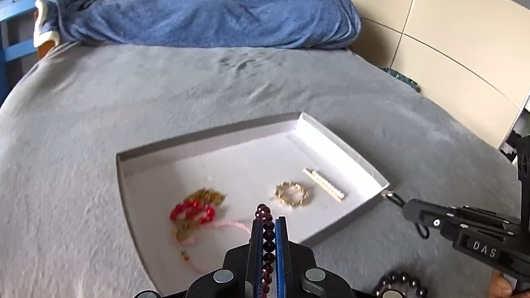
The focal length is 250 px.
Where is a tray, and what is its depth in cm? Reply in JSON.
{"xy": [206, 142], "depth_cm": 32.3}
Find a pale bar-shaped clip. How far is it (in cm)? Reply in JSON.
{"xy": [325, 184], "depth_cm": 32.4}
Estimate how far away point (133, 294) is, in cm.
17.5
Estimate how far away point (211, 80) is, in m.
0.528
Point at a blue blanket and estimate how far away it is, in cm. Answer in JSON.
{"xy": [206, 9], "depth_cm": 77.7}
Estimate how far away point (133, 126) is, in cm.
35.8
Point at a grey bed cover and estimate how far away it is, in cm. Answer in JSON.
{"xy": [68, 126], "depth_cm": 32.2}
